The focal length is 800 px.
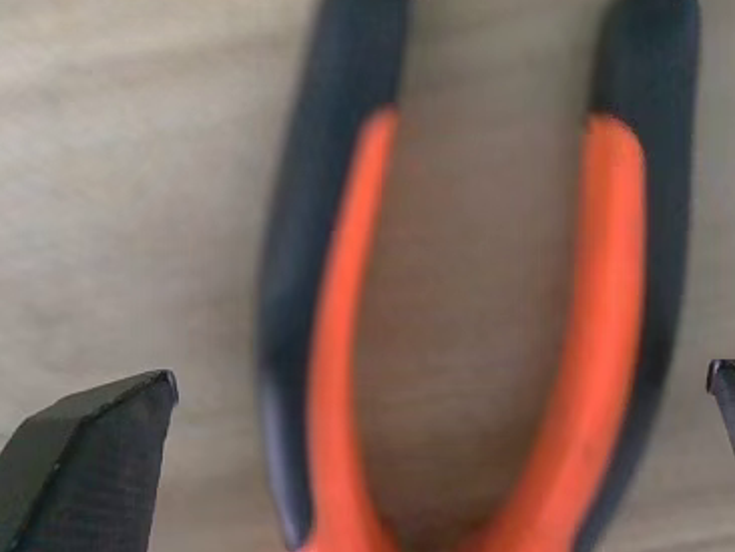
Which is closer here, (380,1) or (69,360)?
(380,1)

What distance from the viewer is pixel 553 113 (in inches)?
4.55

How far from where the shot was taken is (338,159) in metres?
0.100

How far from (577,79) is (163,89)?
59mm

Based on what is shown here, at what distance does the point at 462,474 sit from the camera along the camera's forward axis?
0.413ft

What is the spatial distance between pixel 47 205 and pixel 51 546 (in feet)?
0.212

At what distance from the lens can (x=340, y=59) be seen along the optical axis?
0.100 metres

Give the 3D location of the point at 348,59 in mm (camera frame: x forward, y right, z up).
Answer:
(100, -2, 27)

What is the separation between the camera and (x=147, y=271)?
12.1 cm

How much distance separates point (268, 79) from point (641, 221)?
0.055 m

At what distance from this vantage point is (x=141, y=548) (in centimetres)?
9.1

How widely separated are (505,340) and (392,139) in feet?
0.114

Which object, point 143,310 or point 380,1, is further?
point 143,310

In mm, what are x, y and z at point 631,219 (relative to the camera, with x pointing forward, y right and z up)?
(103, 34, 7)

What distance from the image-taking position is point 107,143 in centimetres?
11.7

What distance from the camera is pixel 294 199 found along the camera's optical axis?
101 millimetres

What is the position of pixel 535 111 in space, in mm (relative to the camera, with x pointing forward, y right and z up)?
(115, 24, 24)

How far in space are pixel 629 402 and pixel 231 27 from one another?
7.6 cm

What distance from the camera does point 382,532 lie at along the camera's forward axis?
0.382ft

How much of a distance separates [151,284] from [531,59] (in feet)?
0.213
